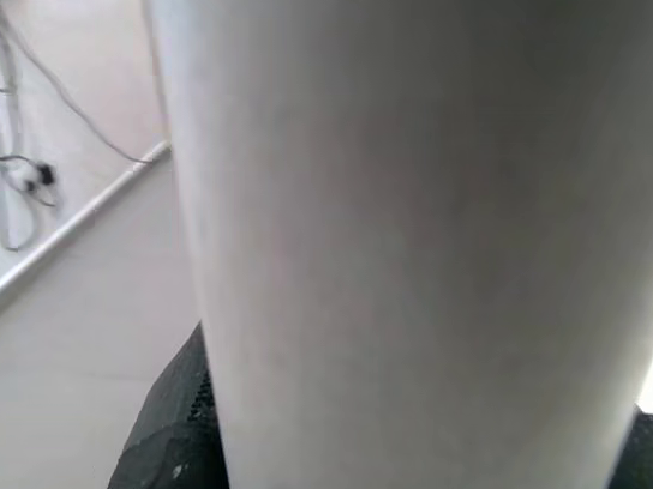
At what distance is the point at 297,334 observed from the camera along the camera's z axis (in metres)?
0.056

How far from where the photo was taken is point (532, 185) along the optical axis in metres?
0.046

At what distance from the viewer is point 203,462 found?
0.202 ft

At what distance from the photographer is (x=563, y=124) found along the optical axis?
0.044 meters

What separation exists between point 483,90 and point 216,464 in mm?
54

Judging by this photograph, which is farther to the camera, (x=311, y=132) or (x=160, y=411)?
(x=160, y=411)

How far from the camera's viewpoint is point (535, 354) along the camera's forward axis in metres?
0.054

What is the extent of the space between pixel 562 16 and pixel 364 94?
1.8 cm

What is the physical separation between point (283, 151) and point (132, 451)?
44 mm

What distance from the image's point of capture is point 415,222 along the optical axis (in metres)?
0.048

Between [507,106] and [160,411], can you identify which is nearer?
[507,106]

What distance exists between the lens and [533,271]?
0.050 meters

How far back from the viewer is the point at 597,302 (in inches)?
2.06

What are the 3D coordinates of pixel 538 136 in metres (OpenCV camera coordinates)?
(0.020, -0.010, 0.044)

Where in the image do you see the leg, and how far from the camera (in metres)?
(421, 229), 0.048 metres

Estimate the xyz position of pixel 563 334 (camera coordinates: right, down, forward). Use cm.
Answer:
(2.6, 1.0, 5.3)
